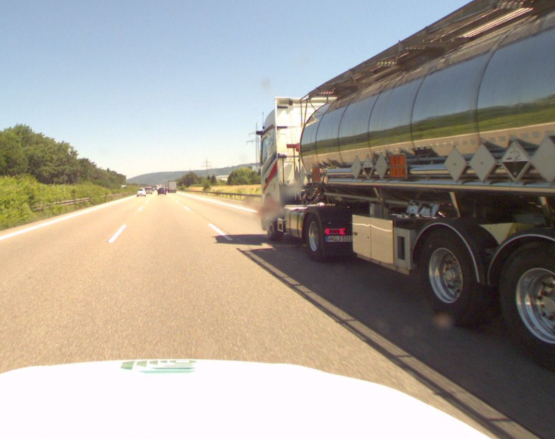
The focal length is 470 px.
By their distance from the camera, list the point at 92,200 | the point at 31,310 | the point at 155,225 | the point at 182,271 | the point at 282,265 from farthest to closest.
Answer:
the point at 92,200, the point at 155,225, the point at 282,265, the point at 182,271, the point at 31,310

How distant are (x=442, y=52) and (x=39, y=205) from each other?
68.4ft

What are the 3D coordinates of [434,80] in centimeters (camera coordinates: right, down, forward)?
(181, -169, 630)

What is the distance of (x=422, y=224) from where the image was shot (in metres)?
7.48

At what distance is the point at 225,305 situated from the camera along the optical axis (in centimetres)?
622

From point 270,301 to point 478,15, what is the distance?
13.6 ft

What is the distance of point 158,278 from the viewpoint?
776 centimetres

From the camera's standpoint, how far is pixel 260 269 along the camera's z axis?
8.91m

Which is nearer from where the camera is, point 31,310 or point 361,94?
point 31,310

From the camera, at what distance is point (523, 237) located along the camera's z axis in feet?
15.7

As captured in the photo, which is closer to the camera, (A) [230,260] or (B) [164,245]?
(A) [230,260]

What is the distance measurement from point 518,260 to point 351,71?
4.95m

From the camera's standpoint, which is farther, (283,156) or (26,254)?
(283,156)

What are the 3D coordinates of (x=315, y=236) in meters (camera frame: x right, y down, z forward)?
(0.67, 0.32, 10.18)

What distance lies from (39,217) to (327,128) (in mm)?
17312

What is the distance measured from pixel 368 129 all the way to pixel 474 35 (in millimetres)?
1819

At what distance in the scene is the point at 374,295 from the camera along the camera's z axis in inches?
280

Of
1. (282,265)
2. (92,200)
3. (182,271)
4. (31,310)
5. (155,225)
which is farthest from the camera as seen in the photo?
(92,200)

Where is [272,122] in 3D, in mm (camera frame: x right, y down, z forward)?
(-235, -2630, 13064)

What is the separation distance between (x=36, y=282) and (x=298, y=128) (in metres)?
7.37

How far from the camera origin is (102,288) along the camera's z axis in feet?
22.5

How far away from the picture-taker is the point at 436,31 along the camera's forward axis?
6315 millimetres

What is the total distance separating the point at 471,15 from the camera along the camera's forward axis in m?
5.86
